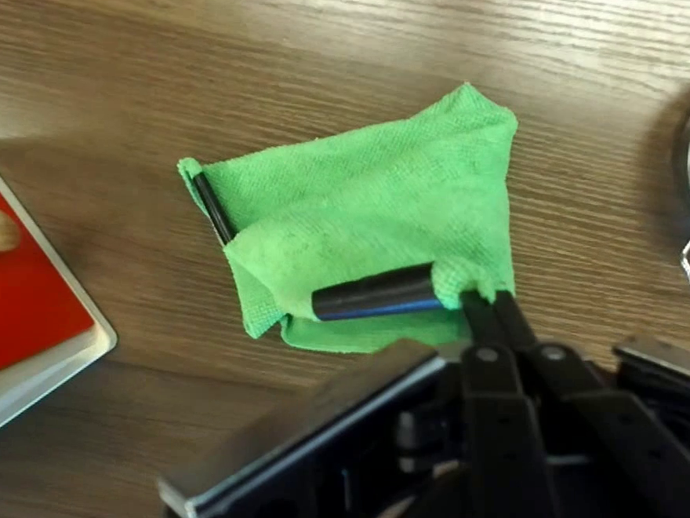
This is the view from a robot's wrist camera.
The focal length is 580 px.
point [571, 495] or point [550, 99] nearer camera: point [571, 495]
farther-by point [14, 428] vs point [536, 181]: 3.1 inches
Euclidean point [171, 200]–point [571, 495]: 11.4 inches
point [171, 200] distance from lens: 13.1 inches
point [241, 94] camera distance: 12.5 inches
